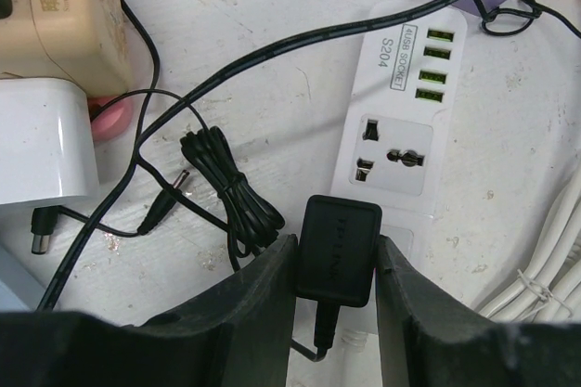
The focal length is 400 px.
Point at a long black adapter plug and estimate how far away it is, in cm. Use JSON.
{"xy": [342, 223], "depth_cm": 13.9}
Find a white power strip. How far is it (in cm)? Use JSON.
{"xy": [396, 128], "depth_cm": 21.5}
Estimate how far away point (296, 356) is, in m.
0.204
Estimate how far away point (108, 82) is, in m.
0.153
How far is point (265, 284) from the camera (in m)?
0.097
